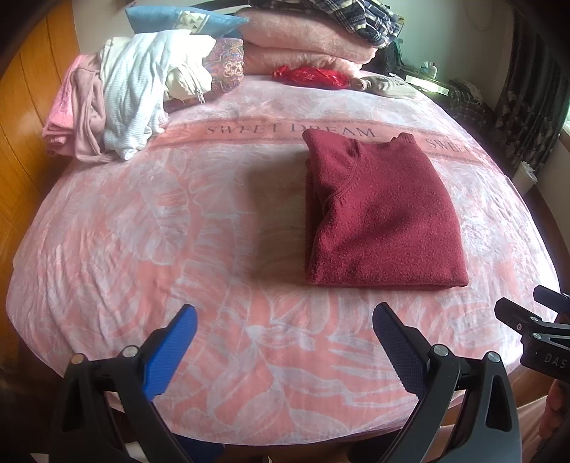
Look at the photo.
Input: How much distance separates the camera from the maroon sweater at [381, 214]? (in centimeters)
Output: approx. 25 cm
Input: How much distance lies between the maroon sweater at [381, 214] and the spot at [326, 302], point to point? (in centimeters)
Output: approx. 13 cm
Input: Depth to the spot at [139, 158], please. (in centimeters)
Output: approx. 45 cm
